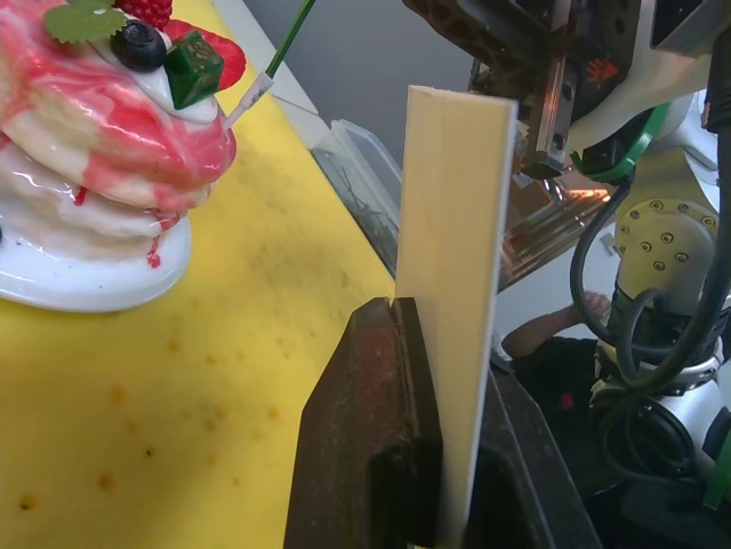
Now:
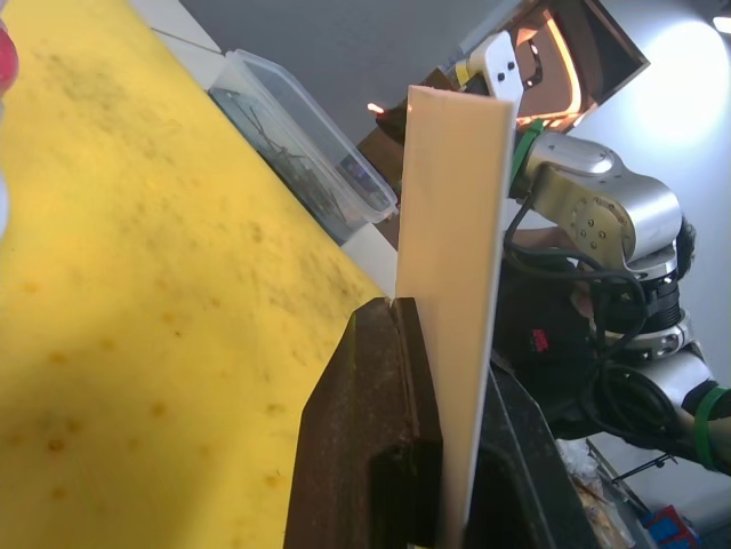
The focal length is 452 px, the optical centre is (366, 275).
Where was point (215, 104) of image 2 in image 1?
[315, 162]
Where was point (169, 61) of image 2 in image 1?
[284, 124]
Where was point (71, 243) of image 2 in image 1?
[219, 271]
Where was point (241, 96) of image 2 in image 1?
[336, 157]
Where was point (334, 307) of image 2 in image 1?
hidden
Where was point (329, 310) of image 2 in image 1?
hidden
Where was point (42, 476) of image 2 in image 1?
[202, 444]
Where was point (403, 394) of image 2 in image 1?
on the gripper
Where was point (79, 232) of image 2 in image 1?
[224, 263]
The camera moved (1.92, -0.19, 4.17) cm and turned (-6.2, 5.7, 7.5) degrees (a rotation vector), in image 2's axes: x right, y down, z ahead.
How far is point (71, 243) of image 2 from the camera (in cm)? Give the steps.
In image 1: (219, 271)
Lens distortion: small
Without the rotation = (219, 271) rotated by (6.2, -5.7, -7.5) degrees = (164, 244)
Parallax in x = 164 - 71 = 93 px
Pixels from centre = 164 - 366 = -202 px
Depth = (focal length * move right - pixels from centre * move ahead) / parallax = (452 * 1.92 - (-202) * 4.17) / 93 = (867.84 - (-842.34)) / 93 = 1710.18 / 93 = 18.4 cm
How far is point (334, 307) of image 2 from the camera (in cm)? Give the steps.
In image 1: hidden, so can't triangulate
Estimated depth: about 31.2 cm
